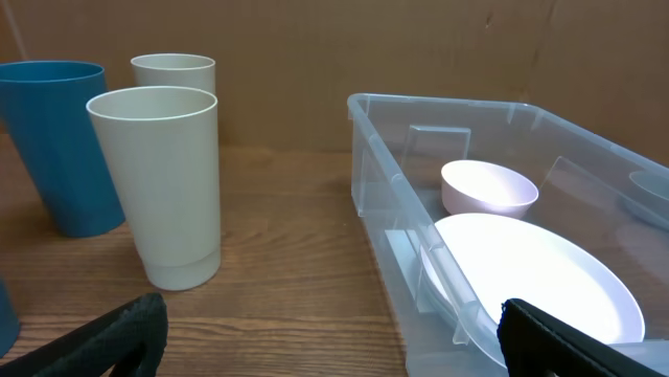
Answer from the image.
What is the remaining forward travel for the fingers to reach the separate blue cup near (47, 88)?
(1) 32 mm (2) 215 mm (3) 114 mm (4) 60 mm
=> (2) 215 mm
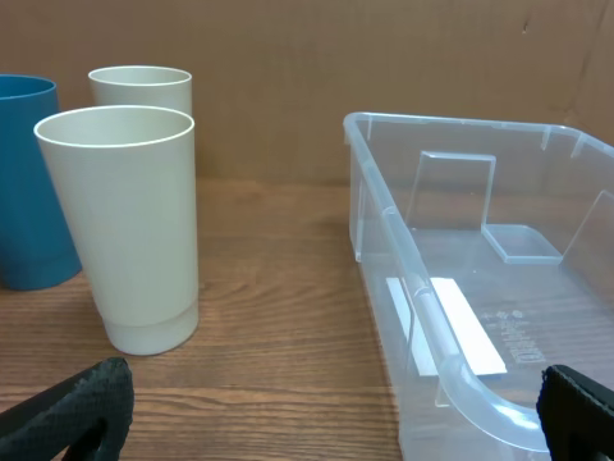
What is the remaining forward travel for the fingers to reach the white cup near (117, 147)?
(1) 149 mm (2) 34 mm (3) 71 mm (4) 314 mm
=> (1) 149 mm
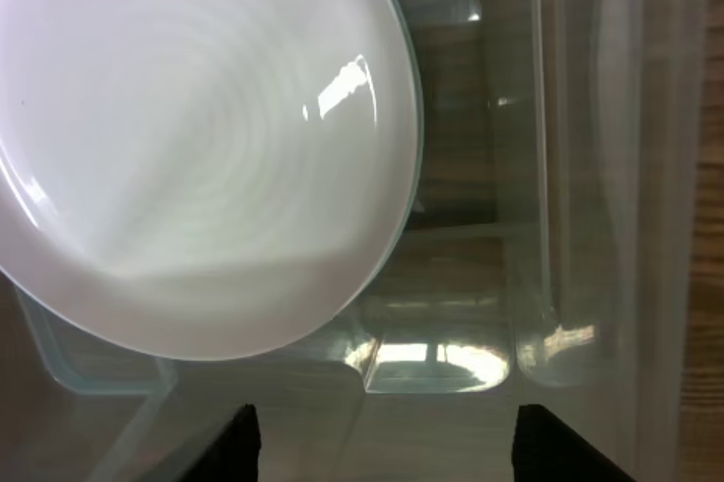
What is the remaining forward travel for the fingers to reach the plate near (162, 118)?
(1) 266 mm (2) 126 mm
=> (2) 126 mm
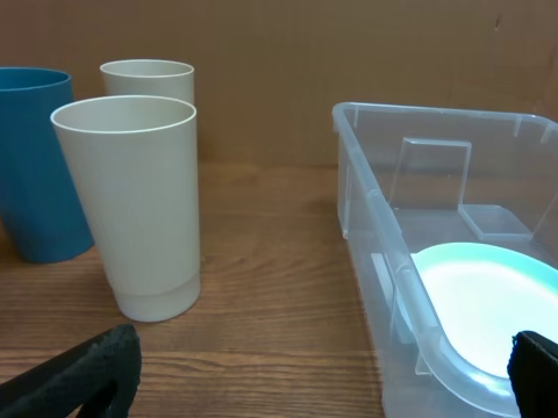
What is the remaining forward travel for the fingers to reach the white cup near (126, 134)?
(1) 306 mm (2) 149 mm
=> (2) 149 mm
